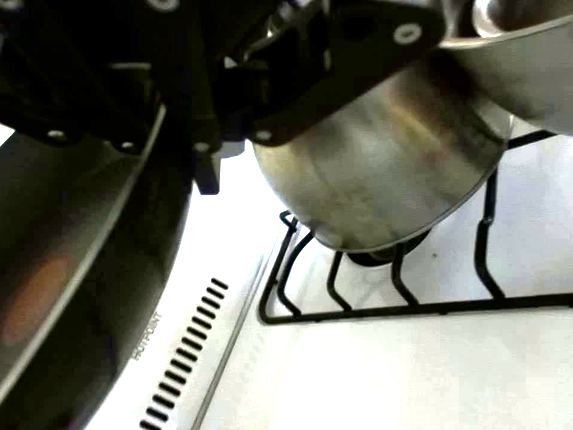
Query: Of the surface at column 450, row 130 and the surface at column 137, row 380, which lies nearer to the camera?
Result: The closer one is the surface at column 450, row 130.
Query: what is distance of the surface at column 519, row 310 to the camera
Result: Estimated at 26.2 cm.
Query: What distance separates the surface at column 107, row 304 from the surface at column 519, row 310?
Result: 24.3 cm or so.
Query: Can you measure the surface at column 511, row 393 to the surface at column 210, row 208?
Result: They're about 35.0 cm apart.
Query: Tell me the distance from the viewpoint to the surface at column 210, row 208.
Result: Close to 50.0 cm.
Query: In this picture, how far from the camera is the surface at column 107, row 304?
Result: 10.2 cm, roughly.
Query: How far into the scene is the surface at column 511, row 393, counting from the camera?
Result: Roughly 23.6 cm from the viewpoint.
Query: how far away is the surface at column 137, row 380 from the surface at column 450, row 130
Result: My estimate is 33.2 cm.
